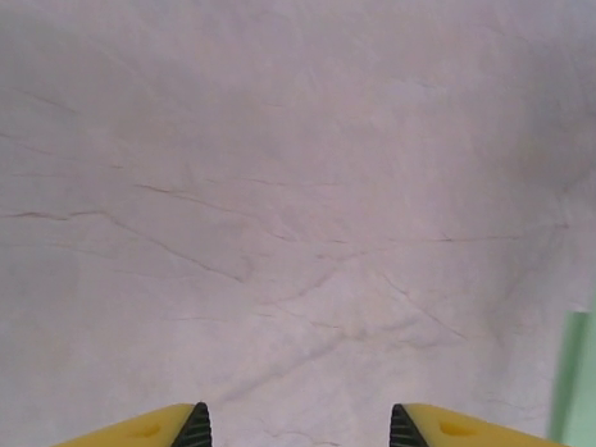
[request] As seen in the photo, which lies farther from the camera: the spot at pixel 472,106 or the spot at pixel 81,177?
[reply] the spot at pixel 472,106
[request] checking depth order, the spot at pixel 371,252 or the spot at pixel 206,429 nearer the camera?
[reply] the spot at pixel 206,429
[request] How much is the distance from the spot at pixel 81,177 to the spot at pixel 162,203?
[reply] 3.0 cm
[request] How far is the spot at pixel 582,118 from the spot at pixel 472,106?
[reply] 9.8 cm
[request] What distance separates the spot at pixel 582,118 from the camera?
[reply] 32.3 cm
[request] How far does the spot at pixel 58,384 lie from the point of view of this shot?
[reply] 16.8 cm
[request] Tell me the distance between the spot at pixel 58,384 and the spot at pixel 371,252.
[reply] 14.0 cm
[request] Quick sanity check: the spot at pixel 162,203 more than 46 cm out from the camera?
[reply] nope
